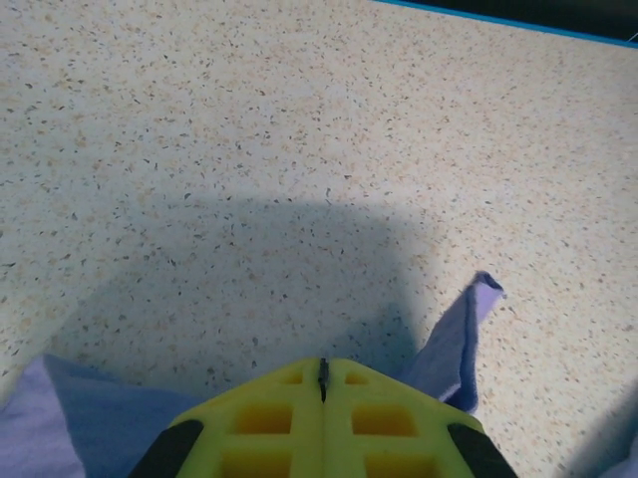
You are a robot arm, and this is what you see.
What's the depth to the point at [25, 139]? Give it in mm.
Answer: approximately 209 millimeters
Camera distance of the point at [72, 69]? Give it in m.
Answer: approximately 0.23 meters
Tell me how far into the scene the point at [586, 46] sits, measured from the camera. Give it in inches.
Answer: approximately 15 inches
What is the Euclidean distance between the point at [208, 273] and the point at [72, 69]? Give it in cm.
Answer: approximately 15 centimeters
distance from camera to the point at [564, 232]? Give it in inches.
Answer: approximately 12 inches
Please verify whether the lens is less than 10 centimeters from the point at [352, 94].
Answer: no
